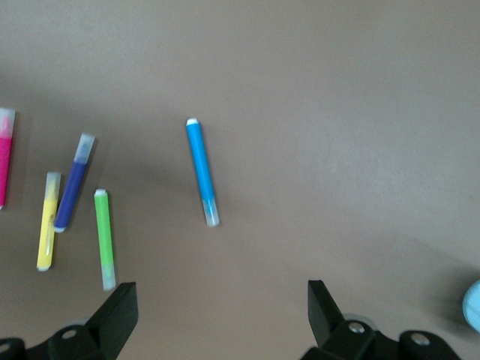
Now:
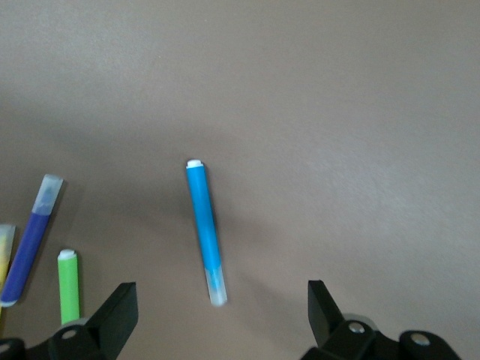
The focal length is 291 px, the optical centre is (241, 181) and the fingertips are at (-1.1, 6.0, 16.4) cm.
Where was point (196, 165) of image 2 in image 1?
[193, 123]
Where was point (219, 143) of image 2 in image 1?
[210, 106]
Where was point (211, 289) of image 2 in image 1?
[207, 214]
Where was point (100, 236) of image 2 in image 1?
[124, 179]
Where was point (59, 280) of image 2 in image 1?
[95, 213]
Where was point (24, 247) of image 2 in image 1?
[69, 188]
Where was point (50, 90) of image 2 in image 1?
[81, 70]
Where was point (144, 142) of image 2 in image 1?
[154, 107]
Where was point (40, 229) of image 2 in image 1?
[79, 174]
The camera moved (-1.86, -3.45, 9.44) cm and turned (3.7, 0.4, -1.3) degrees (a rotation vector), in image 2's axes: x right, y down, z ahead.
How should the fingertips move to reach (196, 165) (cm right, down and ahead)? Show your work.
In image 1: (193, 123)
Lens distortion: small
Corrected for the turn = (193, 123) rotated by (-3.7, -0.4, 1.3) degrees = (193, 141)
Disparity in y = 141 - 165 = -24 px
Pixels from centre = 141 - 181 = -40 px
Depth = (focal length * move down - pixels from centre * move ahead) / disparity = (291 * (-3.45) - (-40) * 9.44) / (-24) = (-1003.95 - (-377.6)) / (-24) = -626.35 / (-24) = 26.1 cm
Right of the camera = (x - centre x) * depth / focal length = (196 - 241) * 26.1 / 291 = -4.0 cm
Down from the camera = (y - centre y) * depth / focal length = (165 - 181) * 26.1 / 291 = -1.4 cm
Offset = (right, down, depth) - fingertips = (-4.0, -1.4, 26.1) - (-1.1, 6.0, 16.4) = (-2.9, -7.4, 9.7) cm
Would the fingertips close on that exact spot? no
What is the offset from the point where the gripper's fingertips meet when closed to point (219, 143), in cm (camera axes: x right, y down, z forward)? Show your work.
In image 1: (210, 106)
Lens distortion: small
Corrected for the turn = (210, 106) rotated by (-3.7, -0.4, 1.3) degrees = (210, 125)
Disparity in y = 125 - 143 = -18 px
Pixels from centre = 125 - 181 = -56 px
Depth = (focal length * move down - pixels from centre * move ahead) / disparity = (291 * (-3.45) - (-56) * 9.44) / (-18) = (-1003.95 - (-528.64)) / (-18) = -475.31 / (-18) = 26.4 cm
Right of the camera = (x - centre x) * depth / focal length = (219 - 241) * 26.4 / 291 = -2.0 cm
Down from the camera = (y - centre y) * depth / focal length = (143 - 181) * 26.4 / 291 = -3.4 cm
Offset = (right, down, depth) - fingertips = (-2.0, -3.4, 26.4) - (-1.1, 6.0, 16.4) = (-0.9, -9.4, 10.0) cm
Would the fingertips close on that exact spot? no
